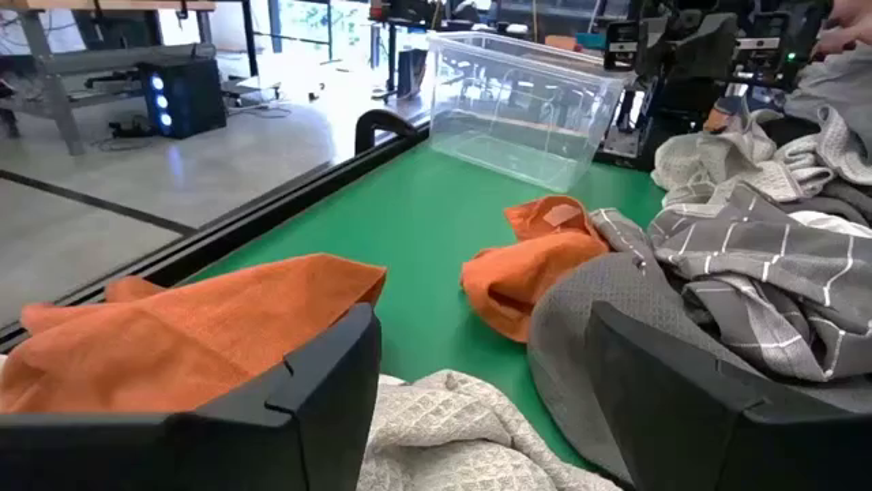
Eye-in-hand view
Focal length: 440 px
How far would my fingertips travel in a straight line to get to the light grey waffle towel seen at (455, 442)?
Around 12.0cm, I'd say.
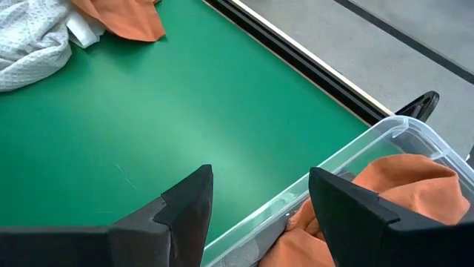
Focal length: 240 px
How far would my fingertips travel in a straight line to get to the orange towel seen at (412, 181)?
Around 19.5cm, I'd say.
